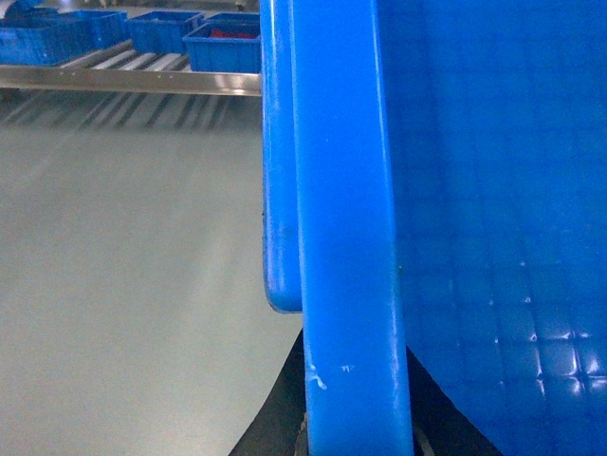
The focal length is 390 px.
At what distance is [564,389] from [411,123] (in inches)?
6.83

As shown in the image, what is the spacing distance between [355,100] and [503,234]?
187mm

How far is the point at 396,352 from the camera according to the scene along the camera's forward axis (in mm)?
62

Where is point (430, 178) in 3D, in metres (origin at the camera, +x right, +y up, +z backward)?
(0.070, 0.035, -0.230)

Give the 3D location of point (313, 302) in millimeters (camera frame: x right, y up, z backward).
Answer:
(0, -11, -63)

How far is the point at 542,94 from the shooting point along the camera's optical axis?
0.785 feet

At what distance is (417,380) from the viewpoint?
75 mm

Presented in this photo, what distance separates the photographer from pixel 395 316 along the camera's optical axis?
0.063m

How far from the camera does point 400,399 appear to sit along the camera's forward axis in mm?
61

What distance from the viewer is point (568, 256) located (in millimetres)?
223

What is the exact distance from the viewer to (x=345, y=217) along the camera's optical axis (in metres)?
0.064

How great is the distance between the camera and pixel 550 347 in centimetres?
21.0

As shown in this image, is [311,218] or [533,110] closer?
[311,218]

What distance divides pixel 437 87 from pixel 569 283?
0.140 meters

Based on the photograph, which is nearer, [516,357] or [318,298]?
[318,298]

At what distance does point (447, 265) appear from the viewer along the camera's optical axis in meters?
0.219

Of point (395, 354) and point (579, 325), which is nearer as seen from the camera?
point (395, 354)

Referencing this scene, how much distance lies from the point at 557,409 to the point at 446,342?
0.067m

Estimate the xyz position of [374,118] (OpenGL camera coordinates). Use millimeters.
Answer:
(11, 21, -67)

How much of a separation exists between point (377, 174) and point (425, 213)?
0.171 m
